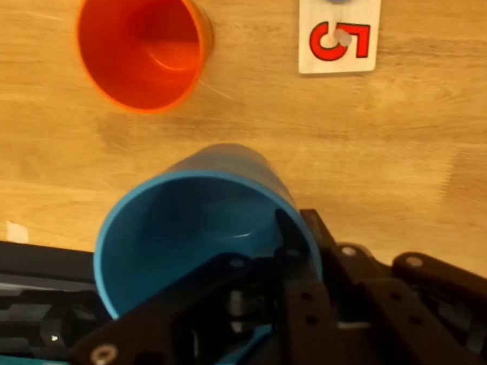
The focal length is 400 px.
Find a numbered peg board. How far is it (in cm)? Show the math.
Location: (350, 14)
Edges: (299, 35), (378, 35)
Apparent size = 378 - 299 = 79 px
Physical size: about 5.4 cm
Depth = focal length * physical size / apparent size = 400 * 5.4 / 79 = 27.3 cm
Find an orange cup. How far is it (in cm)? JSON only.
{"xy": [144, 35], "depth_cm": 30.5}
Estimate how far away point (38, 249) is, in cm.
42.3
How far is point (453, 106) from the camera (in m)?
0.30
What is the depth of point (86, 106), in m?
0.34
